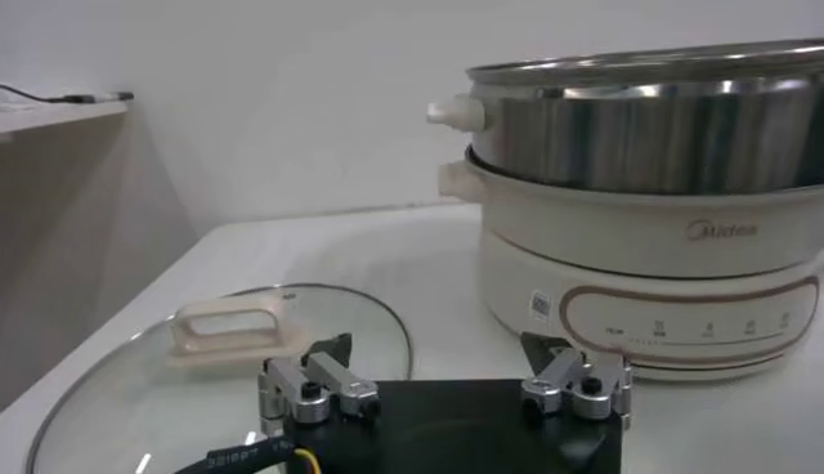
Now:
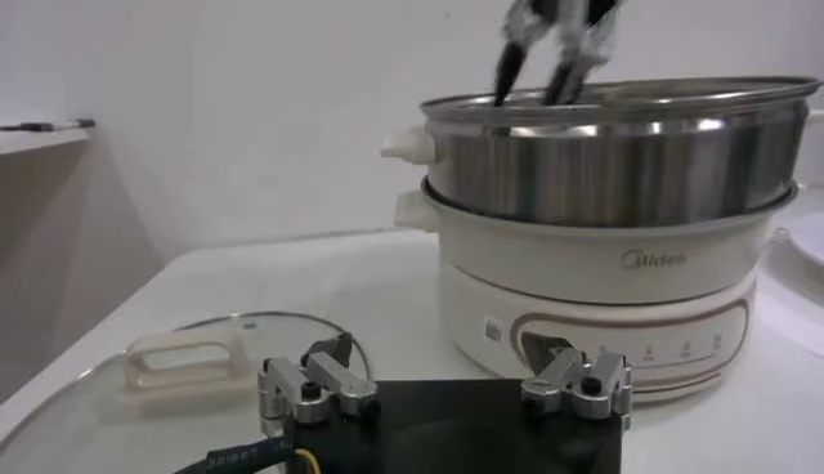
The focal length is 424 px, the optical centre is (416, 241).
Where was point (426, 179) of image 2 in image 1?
[470, 149]
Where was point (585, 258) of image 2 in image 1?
[644, 228]
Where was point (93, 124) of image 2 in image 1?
[131, 97]
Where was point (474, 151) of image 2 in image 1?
[526, 116]
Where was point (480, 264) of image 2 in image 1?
[528, 235]
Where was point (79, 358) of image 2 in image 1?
[128, 324]
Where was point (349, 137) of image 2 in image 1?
[384, 109]
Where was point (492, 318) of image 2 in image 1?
[540, 291]
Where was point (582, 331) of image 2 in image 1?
[638, 306]
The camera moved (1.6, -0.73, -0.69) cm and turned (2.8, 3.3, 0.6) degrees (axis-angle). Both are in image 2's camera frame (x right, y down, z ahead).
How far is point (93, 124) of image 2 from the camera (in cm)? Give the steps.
Match in image 1: (131, 97)
Lens distortion: small
Corrected for the turn = (131, 97) rotated by (-2.8, -3.3, -0.6) degrees = (97, 117)
Parallax in y = 117 - 124 = -7 px, too small to triangulate
Depth by eye: about 64.1 cm
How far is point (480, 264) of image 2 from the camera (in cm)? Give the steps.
Match in image 1: (528, 235)
Lens distortion: small
Corrected for the turn = (528, 235) rotated by (-2.8, -3.3, -0.6) degrees = (502, 255)
Parallax in x = 502 - 480 = 22 px
Pixels from centre = 502 - 416 = 86 px
Depth = (focal length * move right - pixels from centre * move ahead) / parallax = (424 * 1.6 - 86 * (-0.69)) / 22 = (678.4 - (-59.34)) / 22 = 737.74 / 22 = 33.5 cm
